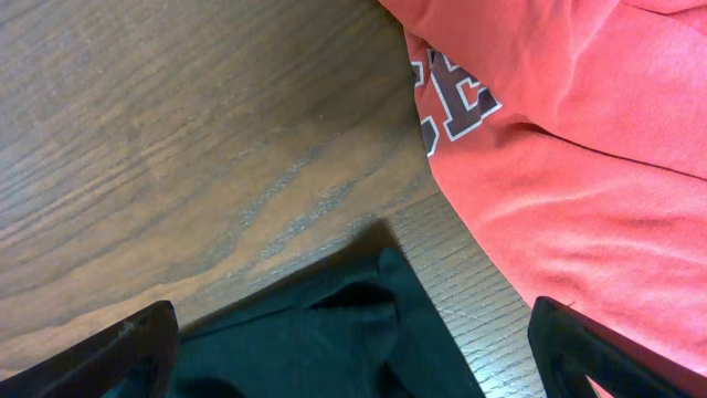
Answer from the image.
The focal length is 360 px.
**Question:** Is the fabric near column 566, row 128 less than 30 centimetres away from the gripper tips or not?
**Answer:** Yep.

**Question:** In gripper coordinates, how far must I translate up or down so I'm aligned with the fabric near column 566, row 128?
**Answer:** 3.2 centimetres up.

